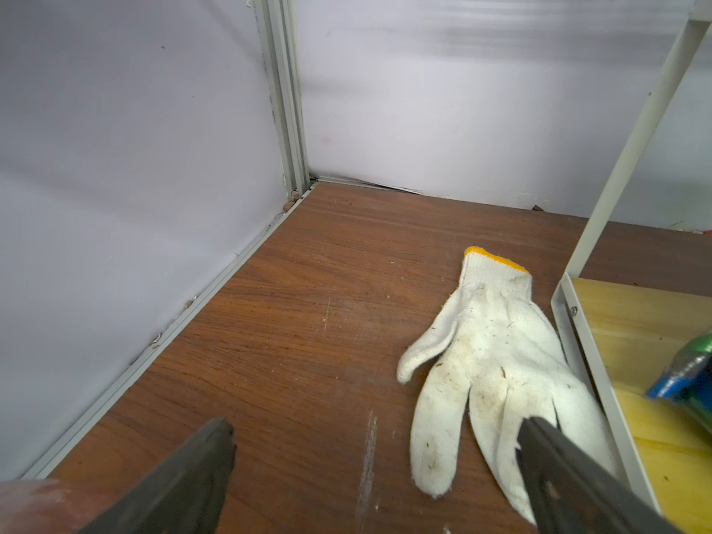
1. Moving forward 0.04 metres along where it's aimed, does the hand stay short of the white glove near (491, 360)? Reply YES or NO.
YES
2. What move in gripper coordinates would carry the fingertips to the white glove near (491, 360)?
right 0.085 metres; down 0.064 metres; forward 0.097 metres
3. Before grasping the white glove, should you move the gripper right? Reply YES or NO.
YES
